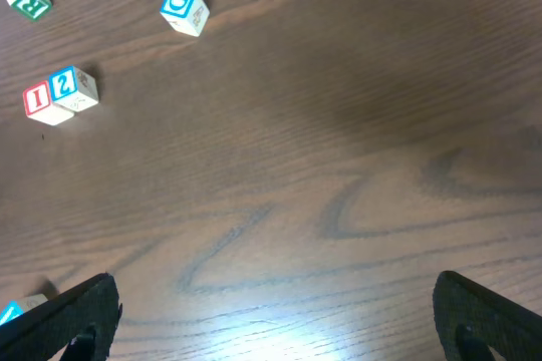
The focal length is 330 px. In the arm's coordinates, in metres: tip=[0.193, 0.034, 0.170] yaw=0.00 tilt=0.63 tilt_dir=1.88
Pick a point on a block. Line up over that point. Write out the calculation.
Block: at (45, 111)
Spot straight below the gripper: (318, 257)
Error right in the image: about -0.261 m
Error up in the image: about 0.135 m
Image right, in the arm's axes = (cos(yaw), sin(yaw)) = (cos(0.00), sin(0.00)) = (1.000, 0.000)
Image up, in the arm's axes = (-sin(yaw), cos(yaw)) = (0.000, 1.000)
Move = error right * image right + error up * image up = -0.261 * (1.000, 0.000) + 0.135 * (0.000, 1.000) = (-0.261, 0.135) m
Target = tip + move = (0.193, 0.034) + (-0.261, 0.135) = (-0.068, 0.169) m
Length of the move = sqrt((-0.261)^2 + 0.135^2) = 0.294 m
Lined up before moving (within 0.02 m)? 0.294 >= 0.02, so no
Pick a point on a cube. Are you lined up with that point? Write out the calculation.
Cube: at (74, 90)
Spot straight below the gripper: (318, 257)
Error right in the image: about -0.225 m
Error up in the image: about 0.152 m
Image right, in the arm's axes = (cos(yaw), sin(yaw)) = (cos(0.00), sin(0.00)) = (1.000, 0.000)
Image up, in the arm's axes = (-sin(yaw), cos(yaw)) = (0.000, 1.000)
Move = error right * image right + error up * image up = -0.225 * (1.000, 0.000) + 0.152 * (0.000, 1.000) = (-0.225, 0.152) m
Target = tip + move = (0.193, 0.034) + (-0.225, 0.152) = (-0.032, 0.186) m
Length of the move = sqrt((-0.225)^2 + 0.152^2) = 0.272 m
Lined up (within 0.02 m)? 0.272 >= 0.02, so no
